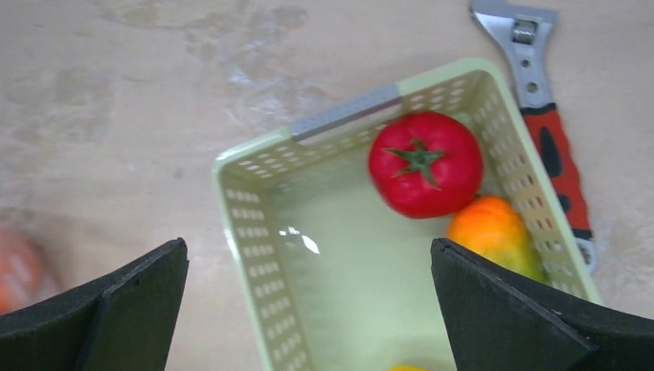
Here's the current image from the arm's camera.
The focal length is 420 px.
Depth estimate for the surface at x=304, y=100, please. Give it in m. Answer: 0.380 m from the camera.
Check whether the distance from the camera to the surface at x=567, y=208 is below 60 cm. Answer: yes
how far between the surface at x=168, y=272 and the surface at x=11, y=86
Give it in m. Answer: Approximately 0.455 m.
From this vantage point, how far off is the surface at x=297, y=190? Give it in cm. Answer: Roughly 36.9 cm from the viewpoint.
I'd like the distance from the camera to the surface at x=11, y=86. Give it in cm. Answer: It's about 44.2 cm away.
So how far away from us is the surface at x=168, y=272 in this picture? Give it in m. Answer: Approximately 0.127 m.
